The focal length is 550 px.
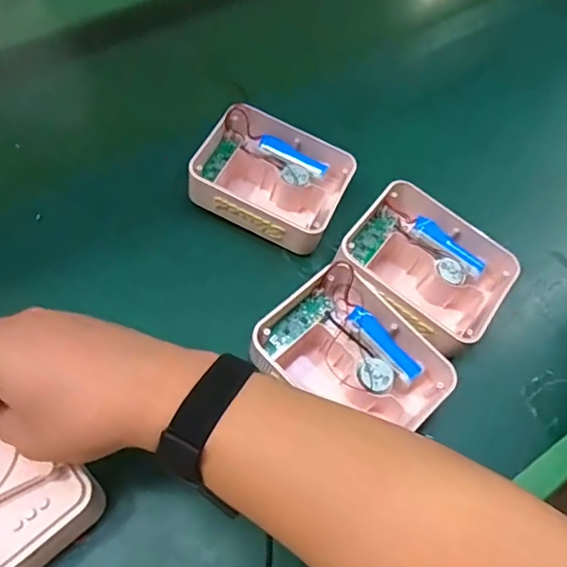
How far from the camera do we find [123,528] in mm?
368

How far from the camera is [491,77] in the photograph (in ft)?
2.107

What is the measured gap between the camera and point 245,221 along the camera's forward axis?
47.6cm

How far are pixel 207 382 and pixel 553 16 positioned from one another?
67.5 cm

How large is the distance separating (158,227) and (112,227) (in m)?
0.065

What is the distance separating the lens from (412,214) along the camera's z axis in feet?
1.534

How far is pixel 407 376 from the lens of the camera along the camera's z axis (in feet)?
1.333

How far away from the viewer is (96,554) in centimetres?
36.1

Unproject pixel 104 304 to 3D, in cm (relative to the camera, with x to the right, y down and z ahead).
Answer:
(-25.6, 3.1, 78.5)

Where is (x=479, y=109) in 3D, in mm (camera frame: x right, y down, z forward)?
(225, -201, 632)

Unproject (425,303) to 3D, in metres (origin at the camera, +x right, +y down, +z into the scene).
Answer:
(0.119, 0.017, 0.461)

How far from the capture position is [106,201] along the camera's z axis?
710 mm

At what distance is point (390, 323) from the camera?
0.414 metres

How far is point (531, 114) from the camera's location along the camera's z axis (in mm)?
623

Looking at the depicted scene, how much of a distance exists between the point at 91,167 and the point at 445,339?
47.8cm

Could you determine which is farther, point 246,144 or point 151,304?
point 151,304

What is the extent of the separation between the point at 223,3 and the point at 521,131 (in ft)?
1.317

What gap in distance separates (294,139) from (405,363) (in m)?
0.228

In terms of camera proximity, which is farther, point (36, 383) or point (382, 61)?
point (382, 61)

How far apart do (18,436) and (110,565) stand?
113mm

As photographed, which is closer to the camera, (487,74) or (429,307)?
(429,307)

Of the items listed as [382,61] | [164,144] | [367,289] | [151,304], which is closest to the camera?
[367,289]

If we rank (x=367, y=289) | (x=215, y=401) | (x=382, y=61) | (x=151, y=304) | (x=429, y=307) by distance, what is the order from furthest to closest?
(x=151, y=304) → (x=382, y=61) → (x=429, y=307) → (x=367, y=289) → (x=215, y=401)
